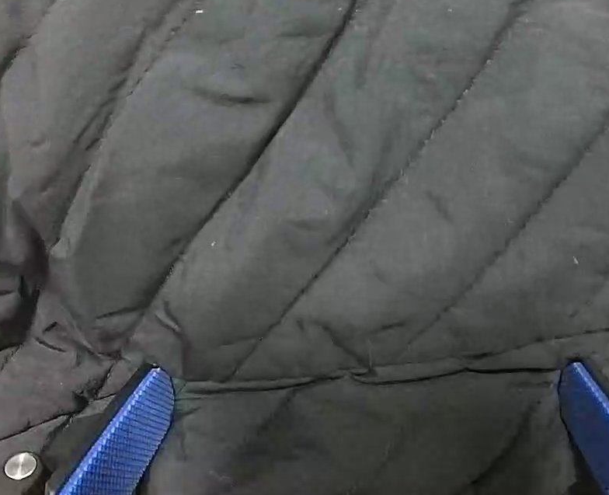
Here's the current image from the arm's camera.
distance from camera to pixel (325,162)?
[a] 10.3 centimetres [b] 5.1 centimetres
a
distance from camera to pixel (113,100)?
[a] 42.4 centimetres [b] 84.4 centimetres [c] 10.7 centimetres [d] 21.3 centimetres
c
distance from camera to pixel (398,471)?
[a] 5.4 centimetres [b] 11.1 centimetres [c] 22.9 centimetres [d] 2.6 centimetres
b
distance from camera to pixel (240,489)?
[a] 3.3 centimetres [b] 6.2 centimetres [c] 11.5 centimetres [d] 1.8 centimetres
c
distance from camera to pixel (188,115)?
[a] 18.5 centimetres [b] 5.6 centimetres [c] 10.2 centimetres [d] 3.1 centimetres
c
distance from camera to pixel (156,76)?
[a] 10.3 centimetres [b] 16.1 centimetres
a
